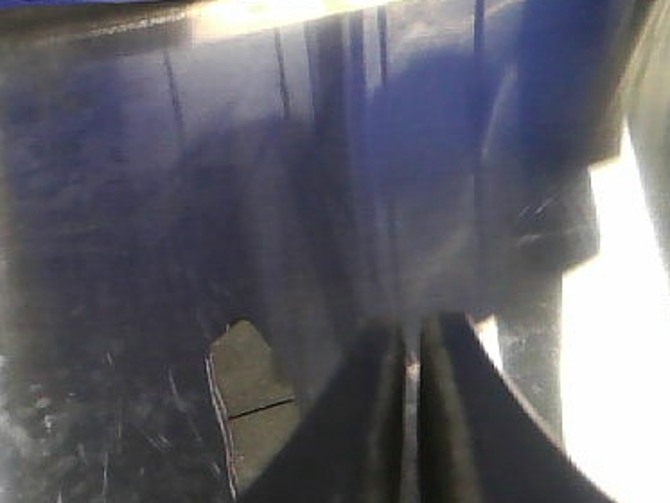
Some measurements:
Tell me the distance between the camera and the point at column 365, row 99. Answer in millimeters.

Roughly 576 mm.

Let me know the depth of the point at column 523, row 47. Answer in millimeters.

Roughly 627 mm.

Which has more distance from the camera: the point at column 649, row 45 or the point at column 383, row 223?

The point at column 649, row 45.

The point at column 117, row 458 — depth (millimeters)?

Roughly 414 mm.

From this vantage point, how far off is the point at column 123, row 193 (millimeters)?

Roughly 510 mm.

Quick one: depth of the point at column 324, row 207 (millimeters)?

Roughly 514 mm.

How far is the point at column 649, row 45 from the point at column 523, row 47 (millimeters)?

Roughly 101 mm.

